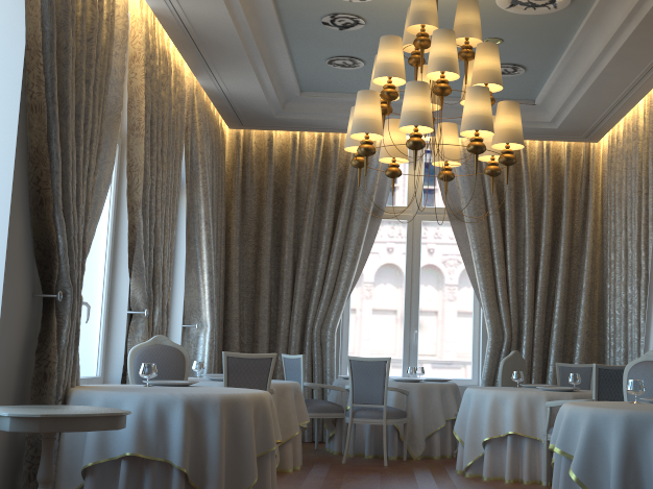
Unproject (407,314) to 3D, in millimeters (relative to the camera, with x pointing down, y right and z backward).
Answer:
(944, 1094, -12464)

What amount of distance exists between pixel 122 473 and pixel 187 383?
1178 millimetres

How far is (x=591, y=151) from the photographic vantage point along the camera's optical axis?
12.2 metres

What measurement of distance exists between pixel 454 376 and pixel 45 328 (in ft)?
43.6

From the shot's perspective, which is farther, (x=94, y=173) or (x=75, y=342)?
(x=94, y=173)

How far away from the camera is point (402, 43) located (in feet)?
23.6

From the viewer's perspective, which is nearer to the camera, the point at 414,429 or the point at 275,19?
the point at 275,19

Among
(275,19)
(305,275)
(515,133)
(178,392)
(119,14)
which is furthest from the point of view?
(305,275)

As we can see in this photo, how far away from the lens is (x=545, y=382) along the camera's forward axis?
1200 cm

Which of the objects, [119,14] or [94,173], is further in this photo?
[119,14]

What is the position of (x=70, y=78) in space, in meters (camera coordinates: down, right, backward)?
(-1.11, -1.70, -6.32)

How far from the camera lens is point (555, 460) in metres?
6.25

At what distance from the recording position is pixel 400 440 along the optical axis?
10340mm

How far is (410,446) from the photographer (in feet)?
33.5

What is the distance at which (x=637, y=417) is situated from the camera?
18.1 ft

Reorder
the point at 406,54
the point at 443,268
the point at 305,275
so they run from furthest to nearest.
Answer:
the point at 443,268, the point at 305,275, the point at 406,54

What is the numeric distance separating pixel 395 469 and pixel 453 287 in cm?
996

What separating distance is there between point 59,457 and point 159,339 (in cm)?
189

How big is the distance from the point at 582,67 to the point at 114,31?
4844mm

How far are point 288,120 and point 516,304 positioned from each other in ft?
12.5

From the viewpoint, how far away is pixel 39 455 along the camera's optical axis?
602 cm

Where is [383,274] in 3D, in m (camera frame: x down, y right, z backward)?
(0.62, 1.17, -19.02)

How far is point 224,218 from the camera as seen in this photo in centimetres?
1207
